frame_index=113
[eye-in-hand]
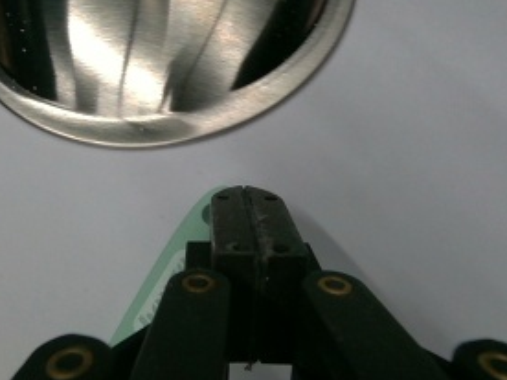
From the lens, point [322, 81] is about 5 in away.
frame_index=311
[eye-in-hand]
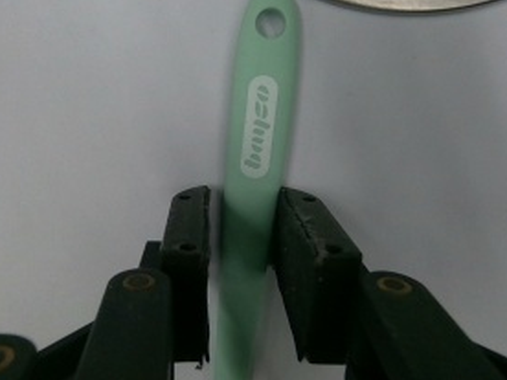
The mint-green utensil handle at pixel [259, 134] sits 4 in from the camera.
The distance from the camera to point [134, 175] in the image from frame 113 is 5 in.
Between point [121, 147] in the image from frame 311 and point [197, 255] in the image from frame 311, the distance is 2 in.
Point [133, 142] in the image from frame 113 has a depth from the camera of 5 in.
